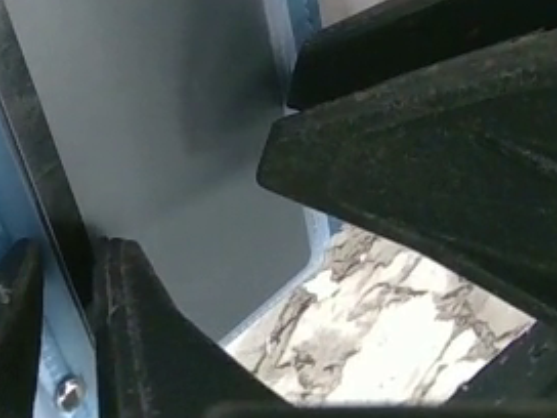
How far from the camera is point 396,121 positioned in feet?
0.449

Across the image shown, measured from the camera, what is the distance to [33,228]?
0.468 ft

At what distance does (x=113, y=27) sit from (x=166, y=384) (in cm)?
7.5

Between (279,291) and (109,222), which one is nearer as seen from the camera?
(109,222)

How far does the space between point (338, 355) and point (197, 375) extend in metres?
0.153

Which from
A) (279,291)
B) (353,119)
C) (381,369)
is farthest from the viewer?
(381,369)

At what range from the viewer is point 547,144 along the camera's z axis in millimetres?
132

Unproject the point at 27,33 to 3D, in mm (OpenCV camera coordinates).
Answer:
(-38, -27, 129)

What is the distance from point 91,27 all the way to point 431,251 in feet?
0.211

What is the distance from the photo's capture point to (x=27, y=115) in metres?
0.134

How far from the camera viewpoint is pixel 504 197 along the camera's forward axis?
0.140 meters

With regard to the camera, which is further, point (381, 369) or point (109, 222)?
point (381, 369)

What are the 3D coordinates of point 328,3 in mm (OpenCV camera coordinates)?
(10, -44, 190)

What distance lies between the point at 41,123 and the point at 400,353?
0.152m

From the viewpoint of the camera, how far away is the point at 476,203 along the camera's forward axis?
14.2 cm

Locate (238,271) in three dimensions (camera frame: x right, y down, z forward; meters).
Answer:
(-0.009, 0.013, 0.185)

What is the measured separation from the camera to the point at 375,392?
0.258 meters

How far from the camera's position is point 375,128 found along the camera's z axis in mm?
138

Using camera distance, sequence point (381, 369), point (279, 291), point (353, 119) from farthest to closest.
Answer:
point (381, 369) > point (279, 291) > point (353, 119)

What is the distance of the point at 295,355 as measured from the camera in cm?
22.3

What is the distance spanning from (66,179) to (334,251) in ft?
0.301
